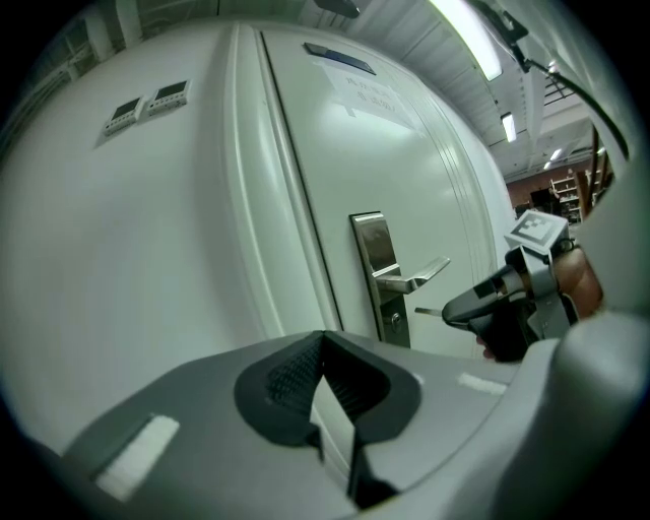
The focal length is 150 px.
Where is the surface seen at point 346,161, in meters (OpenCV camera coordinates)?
(0.040, -0.176, 0.246)

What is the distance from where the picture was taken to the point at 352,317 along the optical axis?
0.229 m

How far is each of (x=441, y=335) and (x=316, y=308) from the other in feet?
1.233

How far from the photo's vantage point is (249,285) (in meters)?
0.165

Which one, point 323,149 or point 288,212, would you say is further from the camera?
point 323,149

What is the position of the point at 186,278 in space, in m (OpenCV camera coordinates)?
(-0.168, 0.023, 0.150)

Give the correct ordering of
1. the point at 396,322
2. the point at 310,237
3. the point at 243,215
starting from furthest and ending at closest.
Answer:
the point at 396,322 → the point at 310,237 → the point at 243,215

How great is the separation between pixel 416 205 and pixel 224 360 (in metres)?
0.404

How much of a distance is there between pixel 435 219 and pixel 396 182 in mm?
153

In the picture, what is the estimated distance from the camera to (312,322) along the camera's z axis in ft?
0.650

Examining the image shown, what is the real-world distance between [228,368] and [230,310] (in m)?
0.135

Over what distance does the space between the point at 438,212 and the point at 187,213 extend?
1.726 feet

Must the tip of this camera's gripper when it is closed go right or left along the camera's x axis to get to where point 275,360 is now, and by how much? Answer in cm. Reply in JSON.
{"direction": "left", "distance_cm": 3.2}

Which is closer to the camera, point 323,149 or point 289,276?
point 289,276

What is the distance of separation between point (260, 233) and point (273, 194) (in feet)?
0.187

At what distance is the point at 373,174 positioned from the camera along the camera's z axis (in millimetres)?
267

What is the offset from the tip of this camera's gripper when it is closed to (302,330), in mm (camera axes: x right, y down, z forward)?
(-37, 38, 78)

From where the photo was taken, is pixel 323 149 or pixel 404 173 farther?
pixel 404 173

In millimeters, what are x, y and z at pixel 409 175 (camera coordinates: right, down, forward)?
(206, -205, 314)

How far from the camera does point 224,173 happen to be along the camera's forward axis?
0.162 metres

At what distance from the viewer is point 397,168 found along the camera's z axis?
0.298 metres

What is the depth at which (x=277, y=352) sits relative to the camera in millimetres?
73

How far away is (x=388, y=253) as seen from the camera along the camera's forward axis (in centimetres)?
24.9

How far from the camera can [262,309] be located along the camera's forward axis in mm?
165

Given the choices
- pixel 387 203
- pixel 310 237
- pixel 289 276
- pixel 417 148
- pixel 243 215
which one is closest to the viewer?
pixel 243 215

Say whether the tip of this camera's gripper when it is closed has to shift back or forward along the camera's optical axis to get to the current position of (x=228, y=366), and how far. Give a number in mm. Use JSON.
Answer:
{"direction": "back", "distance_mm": 54}

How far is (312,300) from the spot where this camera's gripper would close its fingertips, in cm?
9.6
